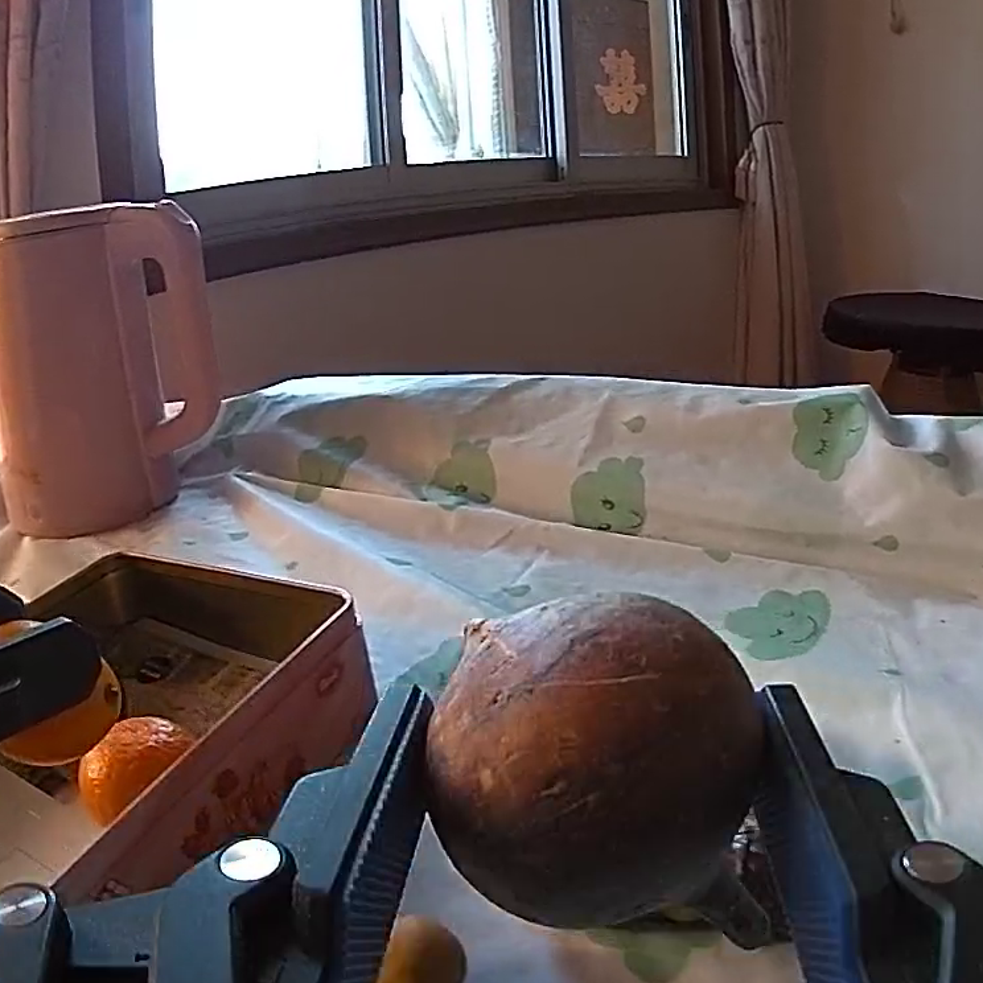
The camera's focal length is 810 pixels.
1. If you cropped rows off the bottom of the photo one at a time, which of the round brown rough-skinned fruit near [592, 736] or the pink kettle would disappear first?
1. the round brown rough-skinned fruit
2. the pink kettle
1.
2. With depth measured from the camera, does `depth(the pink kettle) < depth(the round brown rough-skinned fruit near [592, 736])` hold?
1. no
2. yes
1.
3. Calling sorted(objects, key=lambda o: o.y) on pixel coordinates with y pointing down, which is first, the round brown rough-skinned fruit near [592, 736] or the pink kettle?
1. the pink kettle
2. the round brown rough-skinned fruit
1.
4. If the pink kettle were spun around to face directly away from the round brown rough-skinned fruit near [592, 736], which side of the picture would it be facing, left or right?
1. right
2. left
2.
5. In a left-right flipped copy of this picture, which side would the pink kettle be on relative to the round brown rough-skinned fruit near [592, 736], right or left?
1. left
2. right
2.
